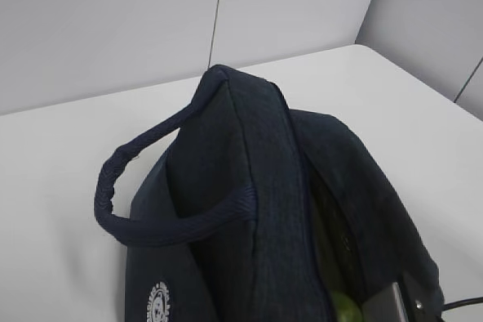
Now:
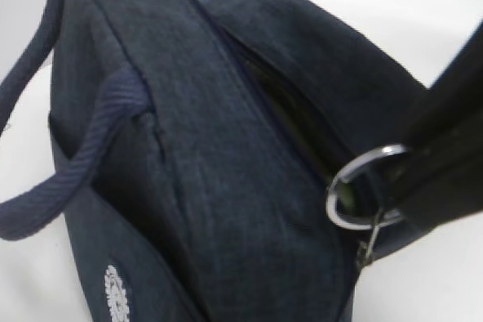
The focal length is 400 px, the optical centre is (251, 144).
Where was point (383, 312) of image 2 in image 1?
out of view
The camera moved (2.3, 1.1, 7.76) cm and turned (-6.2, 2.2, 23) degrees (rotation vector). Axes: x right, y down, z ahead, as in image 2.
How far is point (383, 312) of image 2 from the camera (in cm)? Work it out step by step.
Same point in image 1: out of view, so can't triangulate
Estimated depth ≈ 24.9 cm
